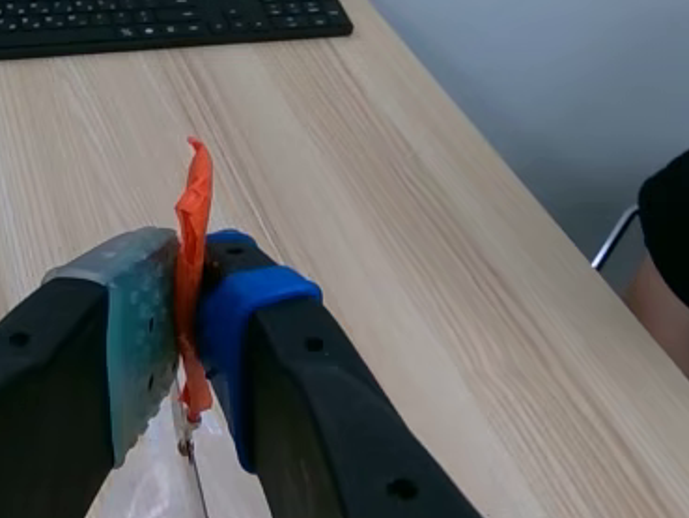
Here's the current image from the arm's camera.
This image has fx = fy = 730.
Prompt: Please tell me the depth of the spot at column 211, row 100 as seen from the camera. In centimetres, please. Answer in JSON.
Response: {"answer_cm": 58.7}

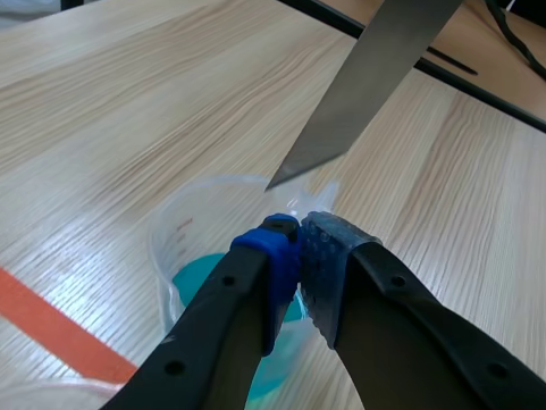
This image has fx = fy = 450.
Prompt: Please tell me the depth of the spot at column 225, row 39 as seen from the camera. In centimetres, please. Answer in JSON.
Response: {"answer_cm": 53.2}

